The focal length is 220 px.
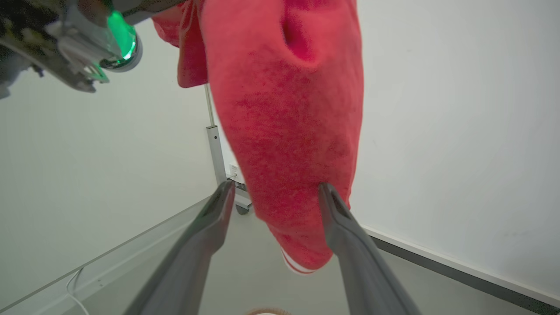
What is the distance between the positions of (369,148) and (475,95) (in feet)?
0.882

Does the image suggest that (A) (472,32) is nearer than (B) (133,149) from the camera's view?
Yes

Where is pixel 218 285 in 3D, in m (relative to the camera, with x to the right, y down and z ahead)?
(-0.189, 0.350, 0.666)

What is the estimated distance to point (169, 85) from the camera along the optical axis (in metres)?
0.685

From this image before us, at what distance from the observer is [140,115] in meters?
0.631

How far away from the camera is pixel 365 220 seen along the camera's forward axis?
0.755m

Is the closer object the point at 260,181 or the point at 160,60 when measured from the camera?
the point at 260,181

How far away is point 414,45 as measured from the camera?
1.581 ft

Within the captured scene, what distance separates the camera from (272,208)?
0.410 ft

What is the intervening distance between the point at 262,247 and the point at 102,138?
60.0 centimetres

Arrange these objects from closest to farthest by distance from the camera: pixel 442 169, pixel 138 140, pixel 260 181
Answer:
1. pixel 260 181
2. pixel 442 169
3. pixel 138 140

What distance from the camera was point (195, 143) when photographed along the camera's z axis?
802 mm

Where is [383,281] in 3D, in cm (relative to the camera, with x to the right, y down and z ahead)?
(3.0, 3.1, 6.0)

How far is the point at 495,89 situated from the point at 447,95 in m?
0.086

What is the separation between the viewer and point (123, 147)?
61.1 centimetres

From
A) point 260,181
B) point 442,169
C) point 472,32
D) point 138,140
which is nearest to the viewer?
point 260,181

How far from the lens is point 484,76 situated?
0.426 metres

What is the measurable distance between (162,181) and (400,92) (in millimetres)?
762

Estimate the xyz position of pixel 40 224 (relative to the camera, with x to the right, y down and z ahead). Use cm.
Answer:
(-57.2, 12.5, 49.0)

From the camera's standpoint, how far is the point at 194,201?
0.847 m

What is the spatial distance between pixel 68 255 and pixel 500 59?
1105 mm

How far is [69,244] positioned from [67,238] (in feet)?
0.060
